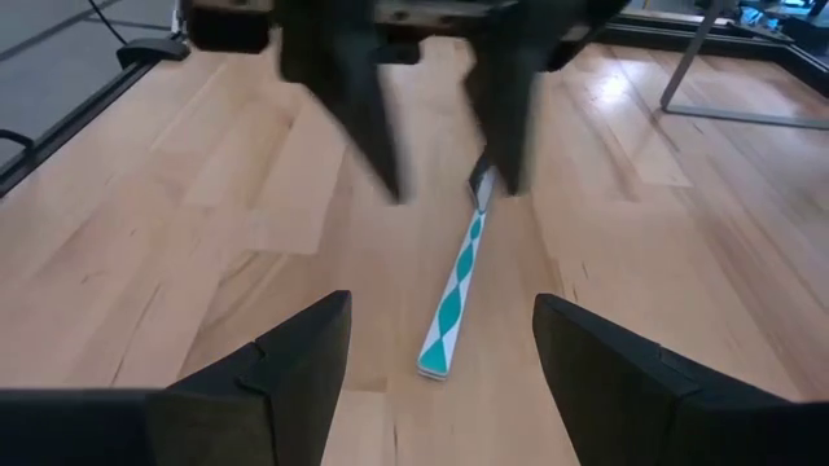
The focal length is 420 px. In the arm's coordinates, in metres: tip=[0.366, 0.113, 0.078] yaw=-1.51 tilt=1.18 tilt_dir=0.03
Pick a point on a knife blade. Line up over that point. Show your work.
Knife blade: at (482, 181)
Where the gripper would land: (418, 446)
Offset right in the image ≈ 0.048 m
Offset up in the image ≈ 0.185 m
Image right, in the arm's axes = (cos(yaw), sin(yaw)) = (cos(-1.51), sin(-1.51)) = (0.061, -0.998)
Image up, in the arm's axes = (-sin(yaw), cos(yaw)) = (0.998, 0.061)
Move = offset right × image right + offset up × image up = 0.048 × (0.061, -0.998) + 0.185 × (0.998, 0.061) = (0.188, -0.037) m
Goal = tip + move = (0.366, 0.113) + (0.188, -0.037) = (0.554, 0.076) m
Distance to move = √(0.188² + (-0.037)²) = 0.192 m
Lined up before moving (within 0.02 m)? 0.192 ≥ 0.02, so no
